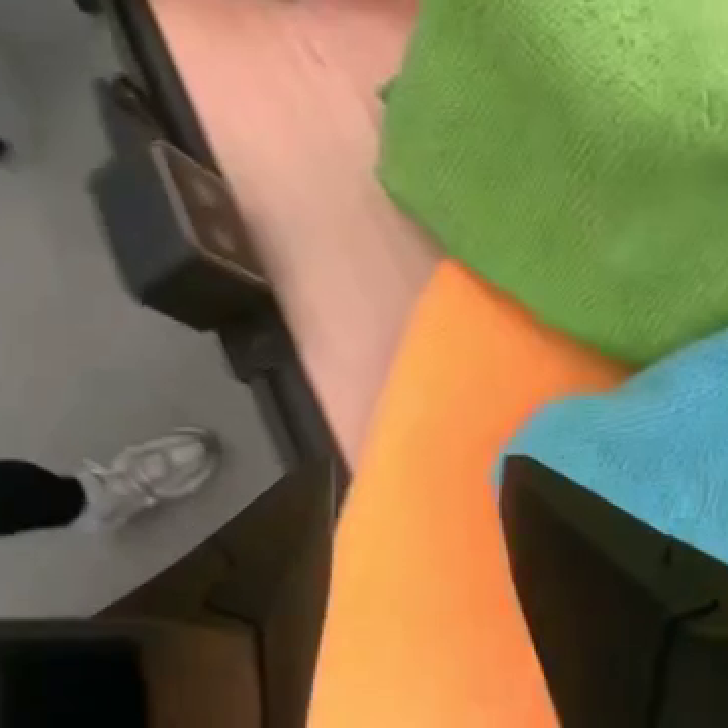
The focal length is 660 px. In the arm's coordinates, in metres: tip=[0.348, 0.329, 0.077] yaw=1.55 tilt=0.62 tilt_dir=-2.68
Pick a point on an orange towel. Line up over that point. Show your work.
Orange towel: at (425, 666)
Where the gripper would land: (494, 484)
Gap right in the picture ≈ -0.020 m
Gap up in the picture ≈ -0.049 m
Picture right, in the arm's axes = (cos(yaw), sin(yaw)) = (cos(1.55), sin(1.55)) = (0.021, 1.000)
Picture up, in the arm's axes = (-sin(yaw), cos(yaw)) = (-1.000, 0.021)
Move = gap right · picture right + gap up · picture up = -0.020 · (0.021, 1.000) + (-0.049) · (-1.000, 0.021) = (0.049, -0.021) m
Goal = tip + move = (0.348, 0.329) + (0.049, -0.021) = (0.397, 0.308) m
Distance to move = √(0.049² + (-0.021)²) = 0.053 m
Lined up before moving (within 0.02 m)? 0.053 ≥ 0.02, so no
